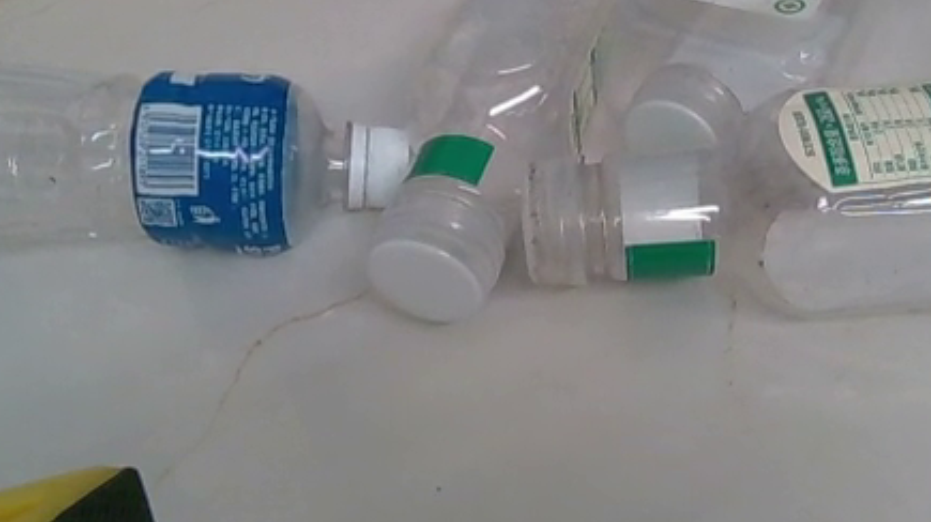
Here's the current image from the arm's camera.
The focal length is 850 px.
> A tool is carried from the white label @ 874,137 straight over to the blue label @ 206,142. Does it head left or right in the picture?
left
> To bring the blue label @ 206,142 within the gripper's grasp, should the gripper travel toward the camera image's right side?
no
